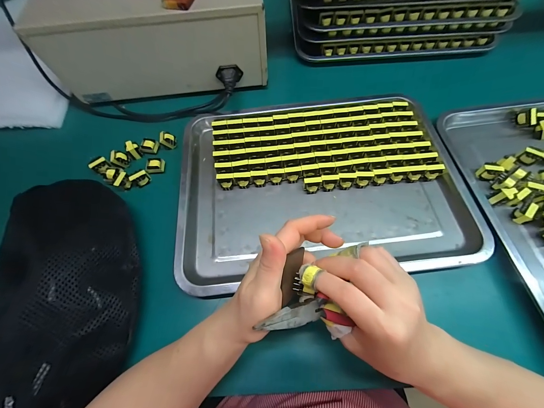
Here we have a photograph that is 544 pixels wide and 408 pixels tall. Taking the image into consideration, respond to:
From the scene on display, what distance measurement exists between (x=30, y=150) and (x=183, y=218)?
1.228 feet

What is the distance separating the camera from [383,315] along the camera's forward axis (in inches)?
6.56

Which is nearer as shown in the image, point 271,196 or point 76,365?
point 76,365

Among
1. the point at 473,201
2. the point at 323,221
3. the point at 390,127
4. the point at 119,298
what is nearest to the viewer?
the point at 323,221

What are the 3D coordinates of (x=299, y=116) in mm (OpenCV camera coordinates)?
(44, -144, 384)

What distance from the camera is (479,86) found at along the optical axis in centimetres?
61.0

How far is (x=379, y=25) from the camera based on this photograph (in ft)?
1.404

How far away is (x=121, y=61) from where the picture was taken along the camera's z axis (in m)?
0.467

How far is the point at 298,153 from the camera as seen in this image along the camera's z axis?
14.14 inches

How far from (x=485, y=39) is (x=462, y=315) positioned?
510mm

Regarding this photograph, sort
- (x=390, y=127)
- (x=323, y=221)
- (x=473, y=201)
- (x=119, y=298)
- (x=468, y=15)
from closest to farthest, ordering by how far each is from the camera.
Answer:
(x=323, y=221)
(x=119, y=298)
(x=473, y=201)
(x=390, y=127)
(x=468, y=15)

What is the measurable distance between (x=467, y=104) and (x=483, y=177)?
1.435ft

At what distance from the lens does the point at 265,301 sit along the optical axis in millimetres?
172

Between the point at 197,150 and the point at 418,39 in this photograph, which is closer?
the point at 197,150

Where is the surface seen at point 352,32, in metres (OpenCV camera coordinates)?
(0.152, -0.325, 0.444)

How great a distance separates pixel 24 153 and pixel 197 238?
1.330 feet

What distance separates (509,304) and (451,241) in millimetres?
85

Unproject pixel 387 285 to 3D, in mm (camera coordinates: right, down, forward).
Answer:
(88, 63, 179)

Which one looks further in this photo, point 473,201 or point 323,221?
point 473,201

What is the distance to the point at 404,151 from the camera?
348 millimetres

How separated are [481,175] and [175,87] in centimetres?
64.4

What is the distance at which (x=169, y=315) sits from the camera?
0.292 meters

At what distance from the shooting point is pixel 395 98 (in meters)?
0.395
